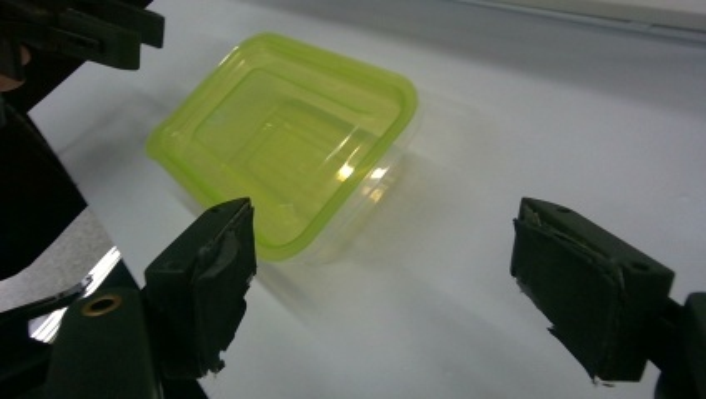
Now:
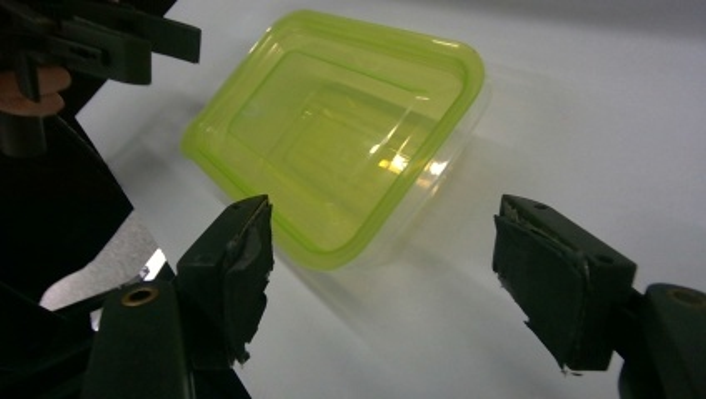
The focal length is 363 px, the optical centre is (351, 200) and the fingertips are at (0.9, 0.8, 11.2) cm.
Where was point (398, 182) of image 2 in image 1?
[342, 188]
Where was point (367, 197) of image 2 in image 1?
[315, 200]
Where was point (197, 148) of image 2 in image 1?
[162, 151]
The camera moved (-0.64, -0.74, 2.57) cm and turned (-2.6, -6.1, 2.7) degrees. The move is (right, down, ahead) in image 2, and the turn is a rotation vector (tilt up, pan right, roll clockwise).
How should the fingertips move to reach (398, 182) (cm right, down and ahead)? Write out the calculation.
In image 1: (342, 188)
Lens distortion: small
With the camera's turn undone = (342, 188) rotated by (2.6, 6.1, -2.7) degrees = (380, 171)
Parallax in x = 380 − 398 = -18 px
Pixels from centre = 380 − 351 = 29 px
Depth = (focal length × move right − pixels from centre × move ahead) ÷ parallax = (363 × (-0.64) − 29 × 2.57) ÷ (-18) = (-232.32 − 74.53) ÷ (-18) = -306.85 ÷ (-18) = 17.0 cm
Right of the camera = (x − centre x) × depth ÷ focal length = (398 − 351) × 17.0 ÷ 363 = 2.2 cm
Down from the camera = (y − centre y) × depth ÷ focal length = (182 − 200) × 17.0 ÷ 363 = -0.8 cm
From the fingertips = (right, down, depth) − fingertips = (2.2, -0.8, 17.0) − (0.9, 0.8, 11.2) = (1.3, -1.6, 5.8) cm
Between the fingers? no
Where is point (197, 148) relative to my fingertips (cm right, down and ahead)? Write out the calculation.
In image 1: (162, 151)
Lens distortion: small
With the camera's turn undone = (162, 151) rotated by (2.6, 6.1, -2.7) degrees = (205, 145)
Parallax in x = 205 − 197 = 8 px, too small to triangulate
Depth ≈ 21.4 cm
Right of the camera = (x − centre x) × depth ÷ focal length = (197 − 351) × 21.4 ÷ 363 = -9.1 cm
Down from the camera = (y − centre y) × depth ÷ focal length = (148 − 200) × 21.4 ÷ 363 = -3.1 cm
From the fingertips = (right, down, depth) − fingertips = (-9.1, -3.1, 21.4) − (0.9, 0.8, 11.2) = (-10.0, -3.9, 10.2) cm
Between the fingers? no
